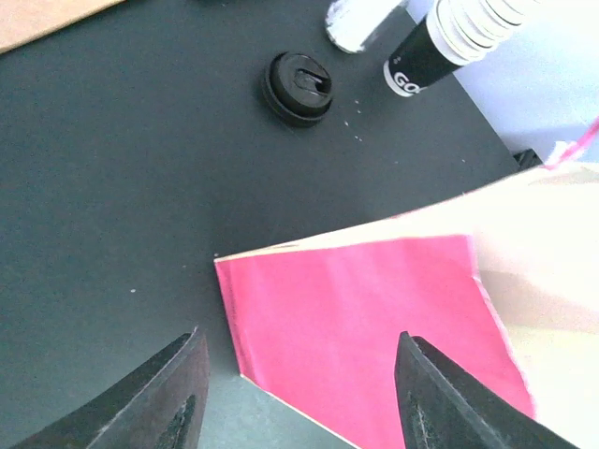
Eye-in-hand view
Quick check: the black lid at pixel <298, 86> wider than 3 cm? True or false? true
